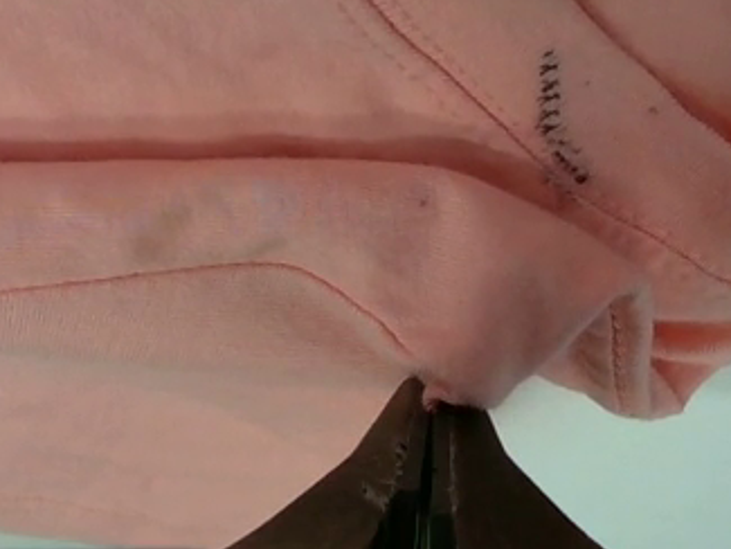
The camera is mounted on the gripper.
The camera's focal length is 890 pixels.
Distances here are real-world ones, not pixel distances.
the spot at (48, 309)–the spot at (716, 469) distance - 15.1 cm.
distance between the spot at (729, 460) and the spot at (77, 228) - 15.1 cm.
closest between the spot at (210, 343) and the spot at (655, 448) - The spot at (210, 343).
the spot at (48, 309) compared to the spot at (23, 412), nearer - The spot at (48, 309).
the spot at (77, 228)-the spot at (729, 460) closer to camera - The spot at (77, 228).
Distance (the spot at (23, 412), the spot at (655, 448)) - 14.6 cm.
